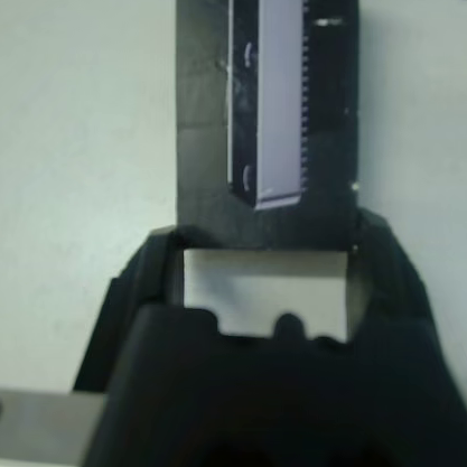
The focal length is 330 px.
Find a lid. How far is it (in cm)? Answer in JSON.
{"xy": [265, 94], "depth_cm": 9.9}
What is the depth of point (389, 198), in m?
0.12
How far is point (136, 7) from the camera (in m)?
0.15
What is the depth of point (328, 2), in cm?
9.7
